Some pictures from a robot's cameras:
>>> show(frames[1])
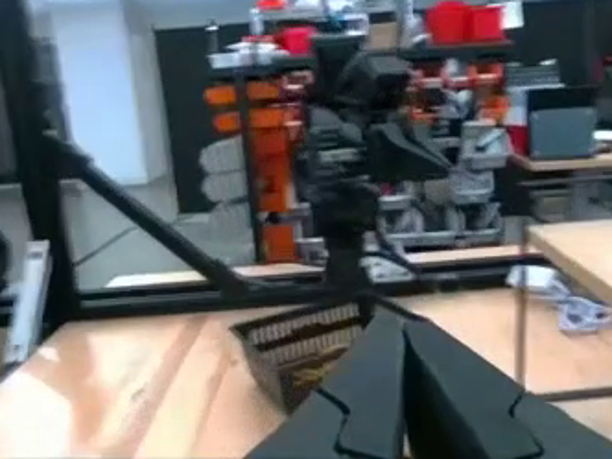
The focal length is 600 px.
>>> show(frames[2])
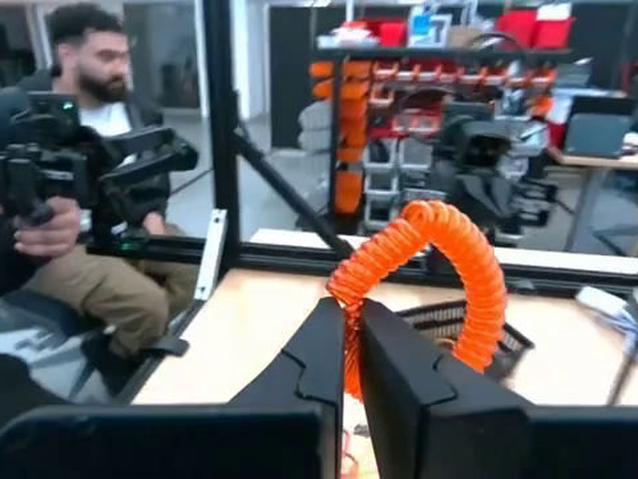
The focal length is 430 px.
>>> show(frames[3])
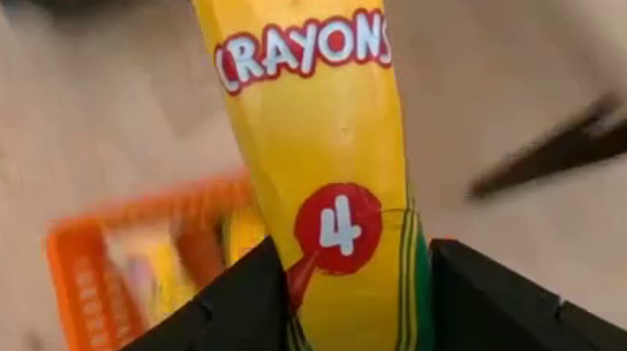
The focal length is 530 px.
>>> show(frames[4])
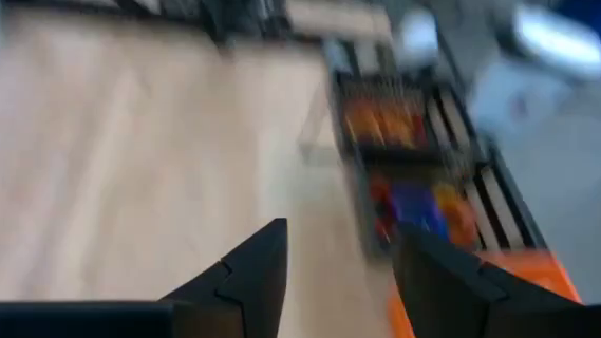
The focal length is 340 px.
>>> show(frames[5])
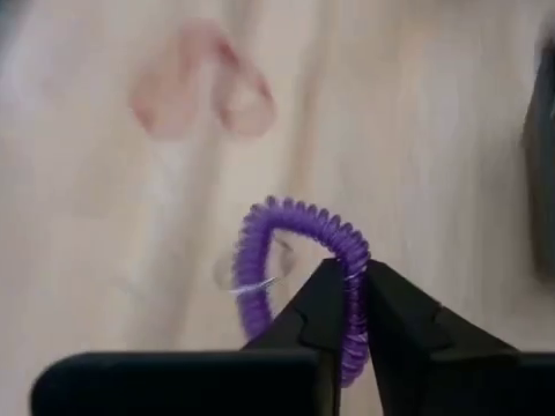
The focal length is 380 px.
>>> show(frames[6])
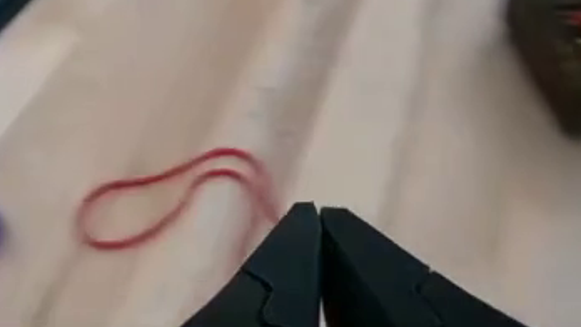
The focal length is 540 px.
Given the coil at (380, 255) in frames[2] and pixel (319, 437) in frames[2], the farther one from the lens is the coil at (380, 255) in frames[2].
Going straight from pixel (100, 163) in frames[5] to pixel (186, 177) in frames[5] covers 0.2ft.
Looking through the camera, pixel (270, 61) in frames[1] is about 8.0ft away.
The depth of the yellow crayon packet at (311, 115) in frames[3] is 0.3ft.
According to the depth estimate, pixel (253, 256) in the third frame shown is 0.3ft from the camera.
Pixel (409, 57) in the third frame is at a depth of 1.0ft.
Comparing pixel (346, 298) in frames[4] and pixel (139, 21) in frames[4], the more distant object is pixel (139, 21) in frames[4].
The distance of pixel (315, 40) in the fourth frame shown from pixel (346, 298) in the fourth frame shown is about 1.6ft.
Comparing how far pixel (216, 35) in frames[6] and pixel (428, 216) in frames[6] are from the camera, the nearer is pixel (428, 216) in frames[6].
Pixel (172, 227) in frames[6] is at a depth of 0.8ft.
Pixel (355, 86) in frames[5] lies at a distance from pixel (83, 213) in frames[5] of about 0.5ft.
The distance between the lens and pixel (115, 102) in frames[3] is 1.0ft.
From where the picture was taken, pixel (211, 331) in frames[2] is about 1.9ft away.
